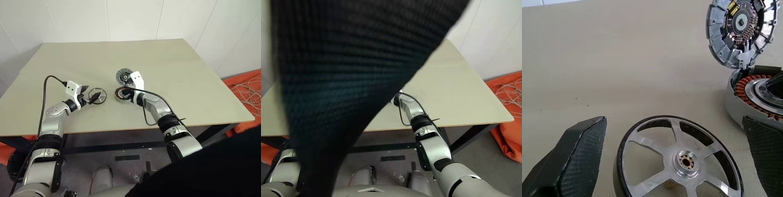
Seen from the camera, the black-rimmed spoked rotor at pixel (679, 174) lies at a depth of 12 cm.
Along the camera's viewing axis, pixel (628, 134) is 13 cm out.
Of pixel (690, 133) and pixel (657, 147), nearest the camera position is pixel (657, 147).
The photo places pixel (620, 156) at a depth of 12 cm.
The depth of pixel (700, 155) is 13 cm.
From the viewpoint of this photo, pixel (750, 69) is 22 cm away.
